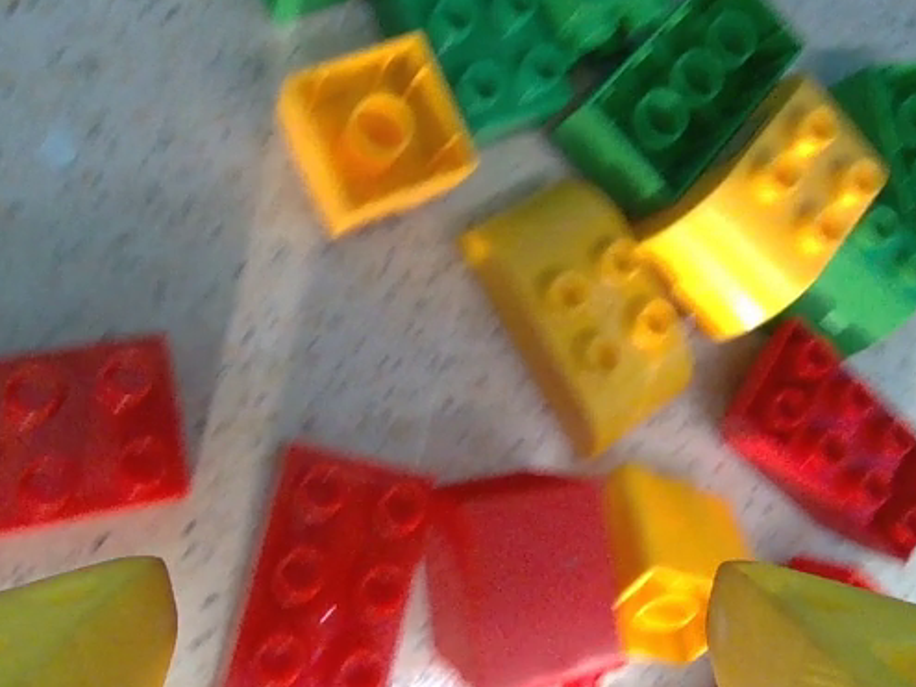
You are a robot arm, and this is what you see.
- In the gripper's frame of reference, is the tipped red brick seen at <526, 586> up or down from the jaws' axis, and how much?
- down by 3.3 cm
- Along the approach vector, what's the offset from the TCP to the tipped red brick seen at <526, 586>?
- 3.4 cm
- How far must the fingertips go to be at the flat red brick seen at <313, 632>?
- 5.3 cm
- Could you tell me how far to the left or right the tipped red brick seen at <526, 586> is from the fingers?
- right by 1.7 cm
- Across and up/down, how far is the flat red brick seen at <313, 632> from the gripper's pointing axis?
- left by 2.4 cm / down by 3.9 cm
